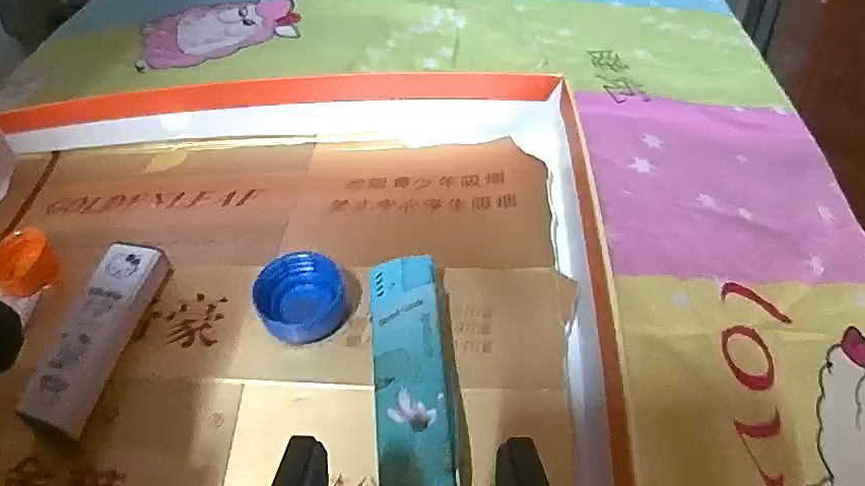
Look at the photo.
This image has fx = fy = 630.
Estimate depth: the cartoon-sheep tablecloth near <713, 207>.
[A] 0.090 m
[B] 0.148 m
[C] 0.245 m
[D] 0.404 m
C

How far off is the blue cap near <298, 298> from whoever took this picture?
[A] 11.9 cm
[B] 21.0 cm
B

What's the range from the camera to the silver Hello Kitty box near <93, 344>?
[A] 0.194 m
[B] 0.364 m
A

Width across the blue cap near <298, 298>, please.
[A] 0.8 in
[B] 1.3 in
B

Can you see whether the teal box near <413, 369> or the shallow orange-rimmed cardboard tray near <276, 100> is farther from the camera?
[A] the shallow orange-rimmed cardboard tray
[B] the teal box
A

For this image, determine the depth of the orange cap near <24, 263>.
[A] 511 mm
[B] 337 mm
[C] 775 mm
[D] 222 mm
D

